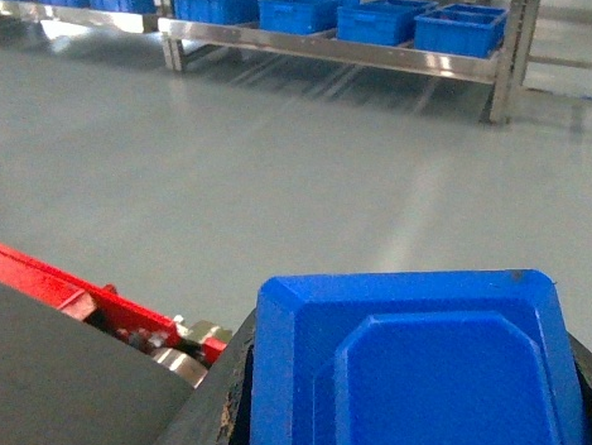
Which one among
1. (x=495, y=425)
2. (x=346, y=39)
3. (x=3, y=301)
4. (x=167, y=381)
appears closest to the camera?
(x=495, y=425)

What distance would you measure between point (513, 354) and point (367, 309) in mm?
21

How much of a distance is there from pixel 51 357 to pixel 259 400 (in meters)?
0.416

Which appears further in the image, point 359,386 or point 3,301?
point 3,301

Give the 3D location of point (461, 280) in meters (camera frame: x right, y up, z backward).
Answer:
(0.024, -0.008, -0.073)

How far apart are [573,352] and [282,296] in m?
0.047

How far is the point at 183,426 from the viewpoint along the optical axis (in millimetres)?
70

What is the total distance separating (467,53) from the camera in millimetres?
2255

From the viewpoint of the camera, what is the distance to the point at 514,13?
2158mm

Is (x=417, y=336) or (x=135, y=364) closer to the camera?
(x=417, y=336)

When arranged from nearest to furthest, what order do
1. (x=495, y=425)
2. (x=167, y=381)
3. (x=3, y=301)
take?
1. (x=495, y=425)
2. (x=167, y=381)
3. (x=3, y=301)

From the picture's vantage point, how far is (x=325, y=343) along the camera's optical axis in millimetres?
69

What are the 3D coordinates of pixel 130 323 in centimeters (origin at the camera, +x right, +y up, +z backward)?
(-14.7, -9.0, -47.6)

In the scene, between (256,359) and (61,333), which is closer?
(256,359)

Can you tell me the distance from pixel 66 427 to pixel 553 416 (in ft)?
1.280

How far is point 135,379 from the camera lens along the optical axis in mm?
414

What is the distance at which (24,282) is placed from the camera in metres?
0.504

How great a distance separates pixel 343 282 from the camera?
0.075 metres

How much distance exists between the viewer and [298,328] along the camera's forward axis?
0.069 metres

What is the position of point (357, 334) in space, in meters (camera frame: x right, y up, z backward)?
(0.008, -0.015, -0.069)

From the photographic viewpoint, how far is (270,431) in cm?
6.7

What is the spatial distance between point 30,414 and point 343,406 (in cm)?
39.6
